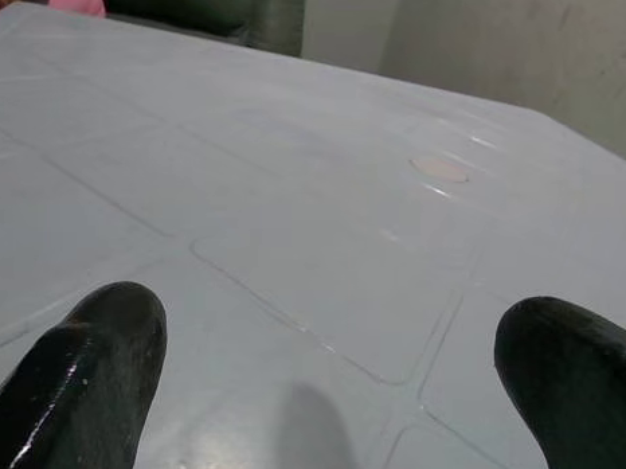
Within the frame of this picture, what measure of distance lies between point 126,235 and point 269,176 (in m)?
0.125

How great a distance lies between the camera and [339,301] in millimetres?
233

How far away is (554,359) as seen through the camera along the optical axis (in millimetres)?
86

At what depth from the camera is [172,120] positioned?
0.395 metres

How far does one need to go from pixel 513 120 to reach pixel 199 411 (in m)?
0.711

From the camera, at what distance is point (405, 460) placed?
0.162 metres

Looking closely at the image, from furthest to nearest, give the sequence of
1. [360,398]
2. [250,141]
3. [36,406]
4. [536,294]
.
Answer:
[250,141] → [536,294] → [360,398] → [36,406]

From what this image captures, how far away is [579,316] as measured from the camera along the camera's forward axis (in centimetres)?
8.7

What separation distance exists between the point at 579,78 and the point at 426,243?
0.910 m

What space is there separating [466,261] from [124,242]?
0.182 m

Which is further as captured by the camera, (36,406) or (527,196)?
(527,196)

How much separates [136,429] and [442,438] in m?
0.119

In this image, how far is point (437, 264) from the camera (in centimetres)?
29.1

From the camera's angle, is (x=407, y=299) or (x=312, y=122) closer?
(x=407, y=299)

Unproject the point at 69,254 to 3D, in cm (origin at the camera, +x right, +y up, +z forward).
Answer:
(-9.7, -0.8, 21.2)

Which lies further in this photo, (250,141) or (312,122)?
(312,122)

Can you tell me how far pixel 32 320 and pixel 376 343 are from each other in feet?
0.407

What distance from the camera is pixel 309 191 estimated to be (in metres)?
0.338

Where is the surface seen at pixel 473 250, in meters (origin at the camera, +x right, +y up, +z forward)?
(0.094, -0.010, 0.321)

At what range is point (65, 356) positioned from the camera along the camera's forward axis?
0.068 metres

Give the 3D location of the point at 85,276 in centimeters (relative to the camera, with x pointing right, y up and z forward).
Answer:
(-8.6, -1.6, 20.2)

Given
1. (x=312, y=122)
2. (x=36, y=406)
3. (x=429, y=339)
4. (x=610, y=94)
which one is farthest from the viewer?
(x=610, y=94)

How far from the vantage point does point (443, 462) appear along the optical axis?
16.5 centimetres
